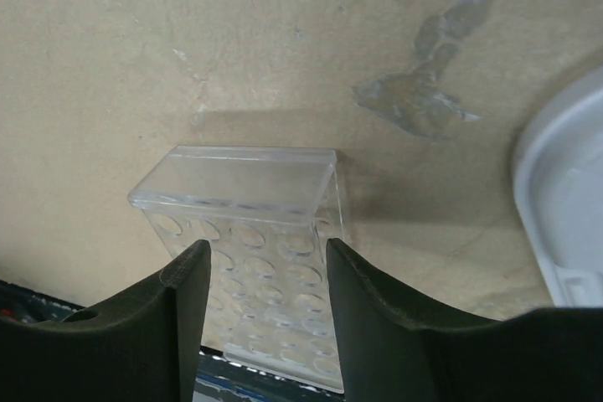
How far does the white lid near (567, 152) sit from the gripper fingertips in centimeters?
10.1
